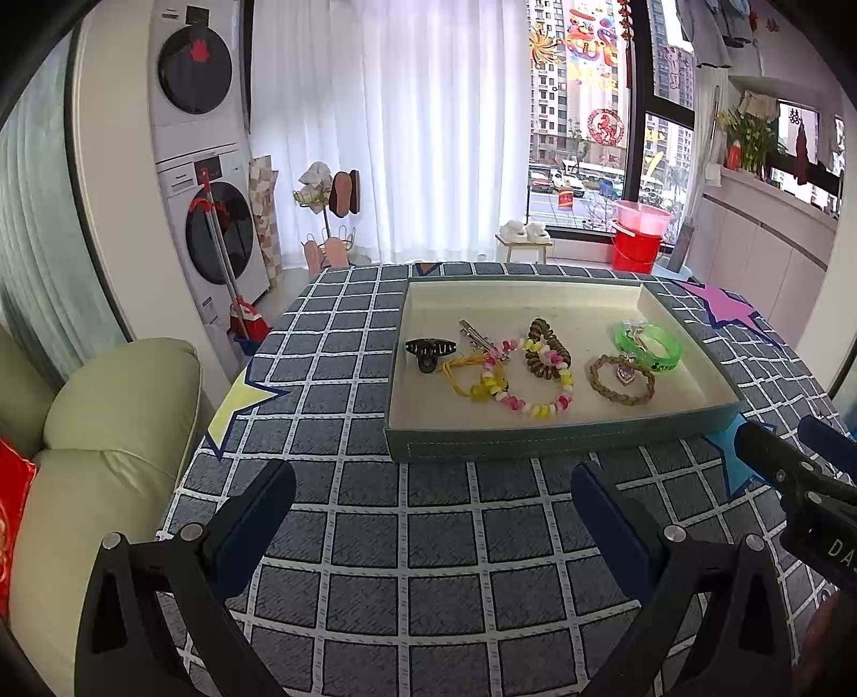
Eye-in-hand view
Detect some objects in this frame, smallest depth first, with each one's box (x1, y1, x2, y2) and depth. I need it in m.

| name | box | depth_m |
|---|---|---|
| shallow rectangular box | [386, 276, 742, 462] | 0.232 |
| yellow hair tie | [440, 352, 508, 401] | 0.241 |
| colorful beaded bracelet | [480, 337, 573, 418] | 0.243 |
| brown braided bracelet | [525, 317, 572, 380] | 0.269 |
| black hair clip | [405, 338, 456, 373] | 0.273 |
| green bracelet | [614, 322, 681, 373] | 0.281 |
| white washing machine | [157, 144, 269, 324] | 1.141 |
| pink plastic basin | [616, 200, 672, 236] | 1.428 |
| red bucket | [611, 220, 662, 274] | 1.572 |

